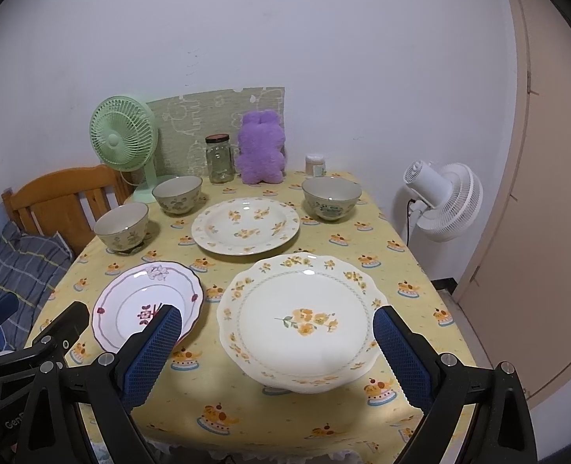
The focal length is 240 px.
pixel (344, 137) z-depth: 74.3 cm.
viewer distance to pixel (145, 427): 16.4 cm.
pixel (365, 257) distance from viewpoint: 41.5 cm.
range to pixel (168, 71): 56.5 cm.
depth to pixel (149, 142): 50.2 cm.
depth at pixel (85, 298): 31.0 cm.
pixel (78, 190) z-depth: 69.2 cm.
estimated 3D distance, pixel (85, 298) to pixel (145, 427): 27.1 cm.
